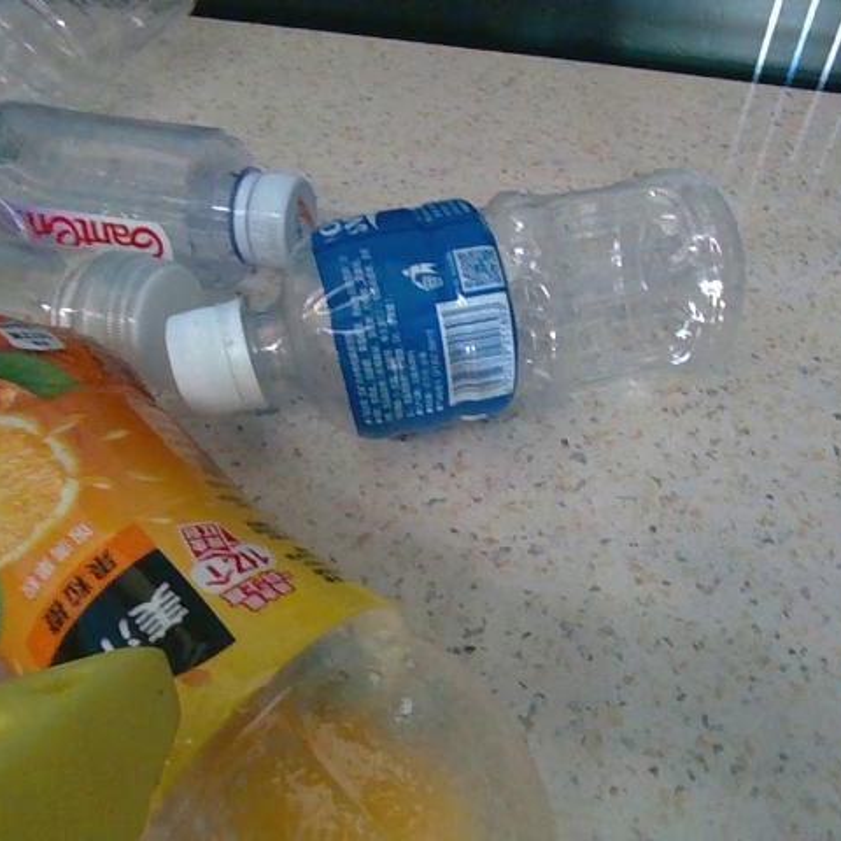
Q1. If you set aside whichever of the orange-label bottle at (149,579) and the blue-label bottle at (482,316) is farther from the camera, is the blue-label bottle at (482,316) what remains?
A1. no

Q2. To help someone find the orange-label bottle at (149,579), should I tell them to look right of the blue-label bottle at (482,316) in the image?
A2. no

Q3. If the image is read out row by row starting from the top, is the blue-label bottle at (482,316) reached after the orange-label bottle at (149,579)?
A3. no

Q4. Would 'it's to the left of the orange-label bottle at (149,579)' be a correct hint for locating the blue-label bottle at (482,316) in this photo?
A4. no

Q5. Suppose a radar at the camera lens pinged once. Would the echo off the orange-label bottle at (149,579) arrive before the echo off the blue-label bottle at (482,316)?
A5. yes

